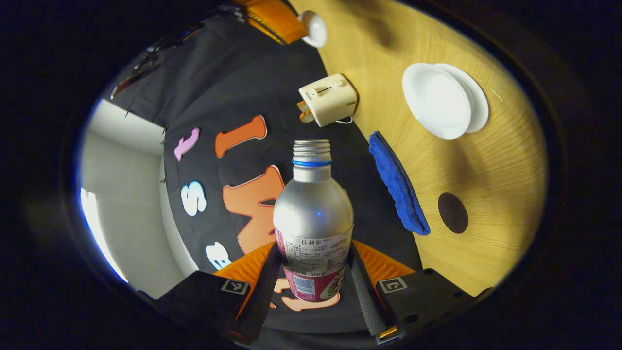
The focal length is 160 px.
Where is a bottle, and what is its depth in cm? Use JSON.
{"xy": [314, 215], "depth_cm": 9.2}
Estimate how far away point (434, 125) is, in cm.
9.5
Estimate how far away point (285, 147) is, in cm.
57.9
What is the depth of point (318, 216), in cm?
9.2
